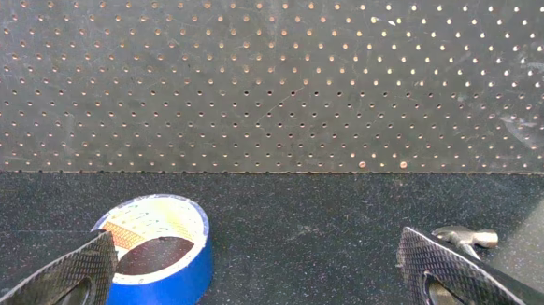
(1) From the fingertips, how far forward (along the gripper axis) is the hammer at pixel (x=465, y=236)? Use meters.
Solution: 0.132
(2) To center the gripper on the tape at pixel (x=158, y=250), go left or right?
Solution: left
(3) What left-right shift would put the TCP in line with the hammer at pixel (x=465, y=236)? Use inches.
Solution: 7.3 to the right
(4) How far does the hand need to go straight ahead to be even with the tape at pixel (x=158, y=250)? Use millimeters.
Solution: 125
